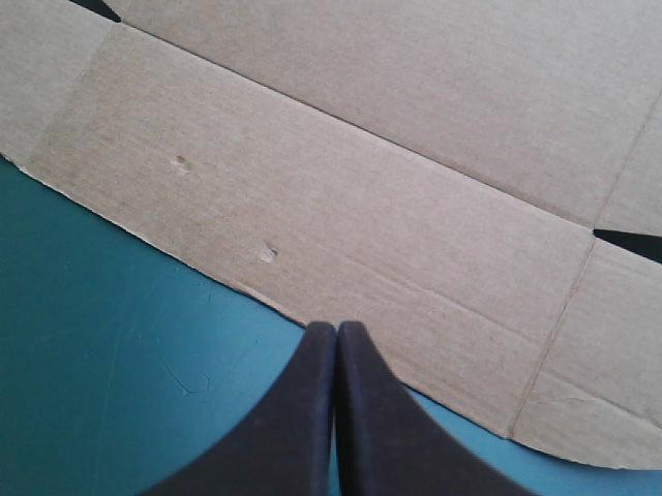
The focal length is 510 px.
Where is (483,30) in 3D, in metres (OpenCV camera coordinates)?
(0.086, -0.108, 0.288)

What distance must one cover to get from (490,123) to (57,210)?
0.23 metres

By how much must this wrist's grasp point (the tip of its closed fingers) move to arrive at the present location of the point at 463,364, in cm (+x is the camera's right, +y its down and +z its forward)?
(5.8, 3.0, 10.6)

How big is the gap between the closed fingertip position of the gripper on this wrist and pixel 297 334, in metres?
0.12

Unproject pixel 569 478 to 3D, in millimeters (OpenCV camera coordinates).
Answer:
(99, 106, 213)

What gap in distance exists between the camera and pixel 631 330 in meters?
0.23

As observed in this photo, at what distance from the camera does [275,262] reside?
25.0cm

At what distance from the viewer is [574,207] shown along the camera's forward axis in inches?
10.07

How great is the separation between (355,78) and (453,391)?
6.62 inches

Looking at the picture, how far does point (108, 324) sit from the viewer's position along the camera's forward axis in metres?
0.24

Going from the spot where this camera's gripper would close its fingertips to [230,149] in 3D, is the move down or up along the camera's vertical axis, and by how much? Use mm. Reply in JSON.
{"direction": "up", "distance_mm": 72}

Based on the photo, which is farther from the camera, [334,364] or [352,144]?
[352,144]

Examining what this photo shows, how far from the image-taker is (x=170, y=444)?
0.717 ft

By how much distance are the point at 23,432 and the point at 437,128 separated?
23.8 cm

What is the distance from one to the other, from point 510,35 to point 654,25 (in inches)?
3.12

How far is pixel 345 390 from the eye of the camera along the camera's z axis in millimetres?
91

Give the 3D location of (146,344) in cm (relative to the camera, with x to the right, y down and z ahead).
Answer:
(-8.4, 5.5, 23.5)

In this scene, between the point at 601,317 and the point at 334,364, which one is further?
the point at 601,317

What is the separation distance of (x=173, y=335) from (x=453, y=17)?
22.7 cm

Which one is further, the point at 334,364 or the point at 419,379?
the point at 419,379

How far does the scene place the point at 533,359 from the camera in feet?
0.75

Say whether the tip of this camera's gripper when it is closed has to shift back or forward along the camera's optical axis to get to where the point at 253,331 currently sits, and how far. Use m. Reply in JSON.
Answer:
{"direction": "forward", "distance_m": 0.116}

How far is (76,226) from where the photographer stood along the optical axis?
258 millimetres

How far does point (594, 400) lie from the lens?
0.734 feet

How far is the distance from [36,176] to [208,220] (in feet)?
0.31
